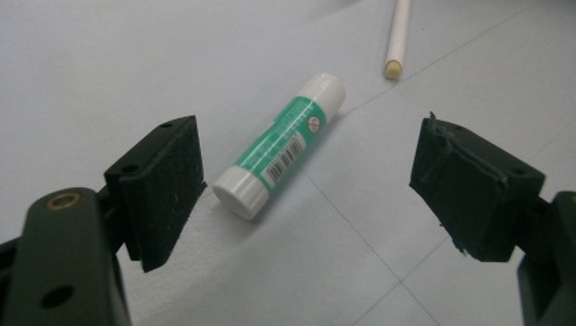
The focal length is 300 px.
Operator: need width of the glue stick at (245, 186)
I need it in meters.
Robot: 0.022
Operator: the depth at the white stick at (398, 33) (meters)?
Robot: 0.228
